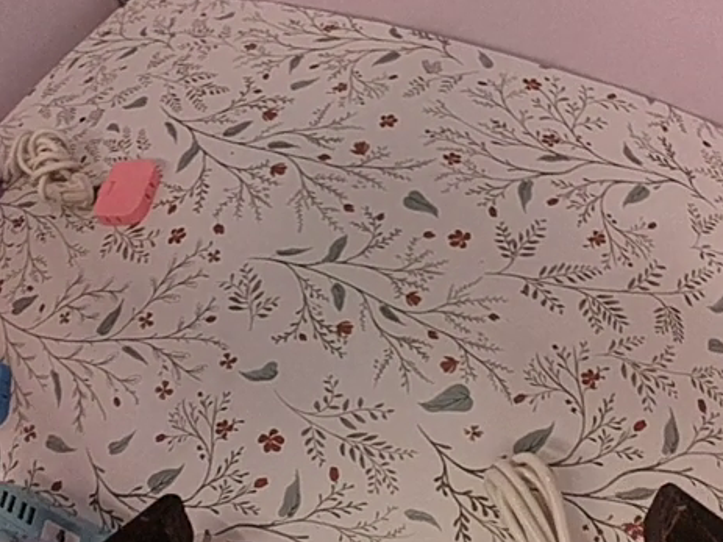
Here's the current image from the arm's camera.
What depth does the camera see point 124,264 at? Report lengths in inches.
About 17.0 inches
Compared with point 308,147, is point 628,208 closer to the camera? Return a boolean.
True
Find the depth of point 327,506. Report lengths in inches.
About 12.4 inches
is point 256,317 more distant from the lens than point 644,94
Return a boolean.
False
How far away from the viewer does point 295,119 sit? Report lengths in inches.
About 19.2 inches
